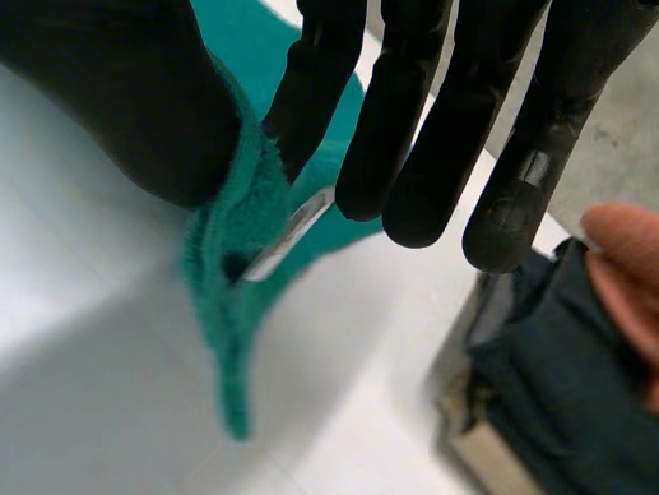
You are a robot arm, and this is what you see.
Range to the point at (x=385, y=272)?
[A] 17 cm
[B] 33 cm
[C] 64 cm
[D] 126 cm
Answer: [B] 33 cm
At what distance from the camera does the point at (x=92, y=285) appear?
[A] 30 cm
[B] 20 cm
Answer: [B] 20 cm
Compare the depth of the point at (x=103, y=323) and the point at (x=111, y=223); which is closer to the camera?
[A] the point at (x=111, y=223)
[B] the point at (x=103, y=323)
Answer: [B] the point at (x=103, y=323)
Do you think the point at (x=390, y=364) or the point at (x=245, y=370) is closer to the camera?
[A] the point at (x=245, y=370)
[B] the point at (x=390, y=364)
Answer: [A] the point at (x=245, y=370)
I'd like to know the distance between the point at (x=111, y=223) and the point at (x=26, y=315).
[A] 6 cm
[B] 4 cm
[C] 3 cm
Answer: [A] 6 cm
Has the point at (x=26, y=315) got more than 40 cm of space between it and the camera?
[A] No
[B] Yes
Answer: [A] No
